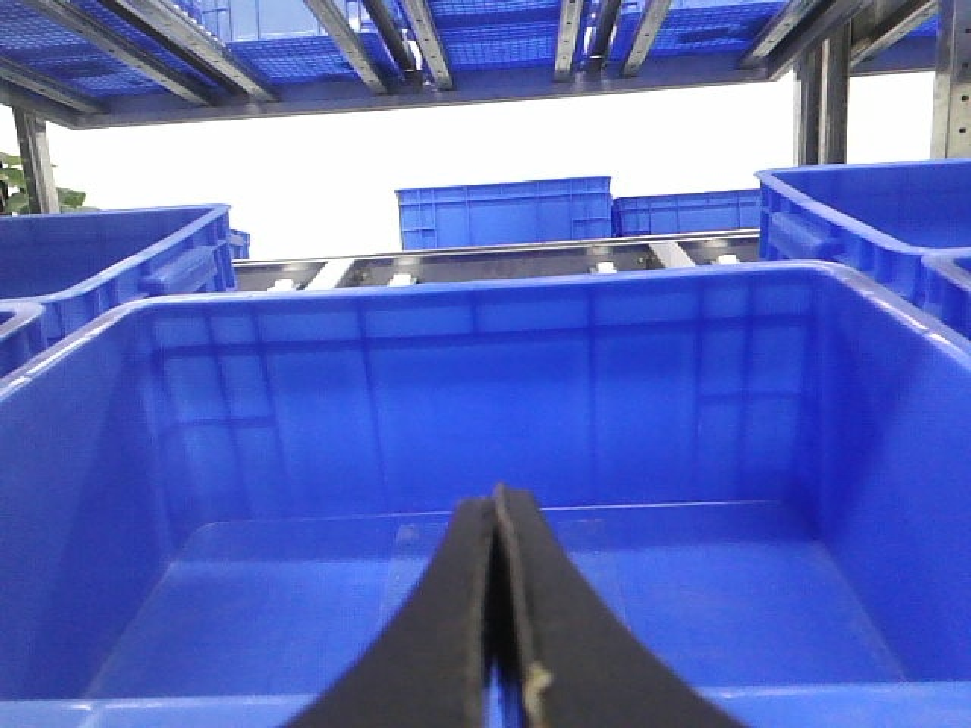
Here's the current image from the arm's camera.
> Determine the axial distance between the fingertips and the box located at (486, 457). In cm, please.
32.9
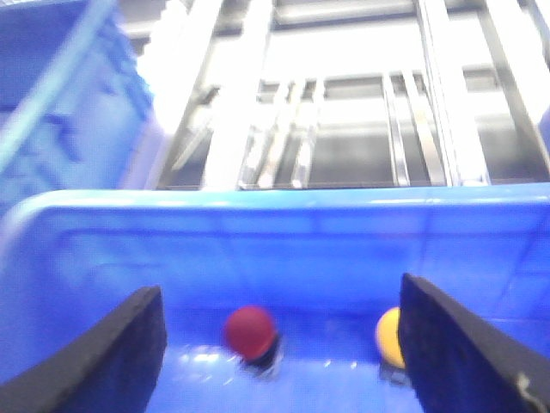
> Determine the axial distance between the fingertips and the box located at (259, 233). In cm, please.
16.8
